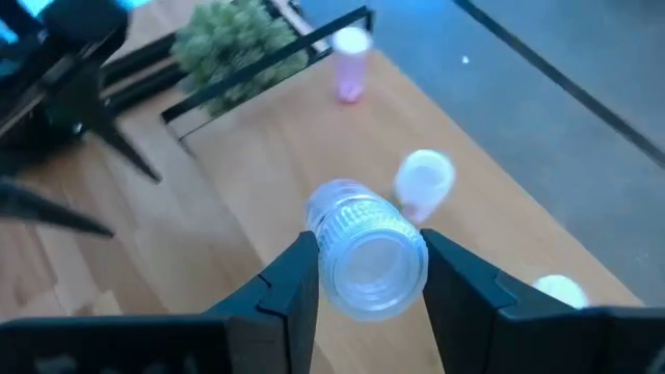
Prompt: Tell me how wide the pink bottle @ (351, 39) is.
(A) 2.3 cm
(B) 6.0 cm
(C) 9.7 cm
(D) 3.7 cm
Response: A

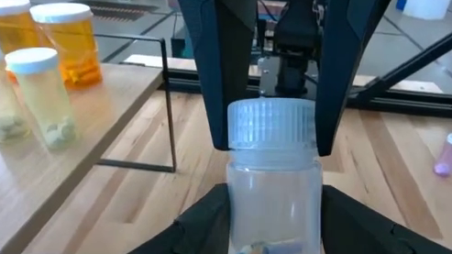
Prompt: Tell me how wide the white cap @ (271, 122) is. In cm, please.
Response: 1.6 cm.

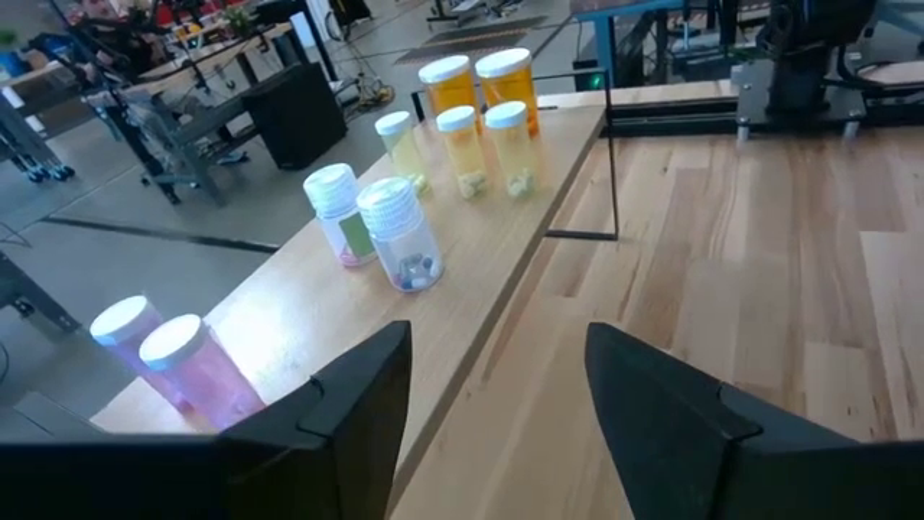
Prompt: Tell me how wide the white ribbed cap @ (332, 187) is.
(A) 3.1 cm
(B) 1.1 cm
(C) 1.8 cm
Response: A

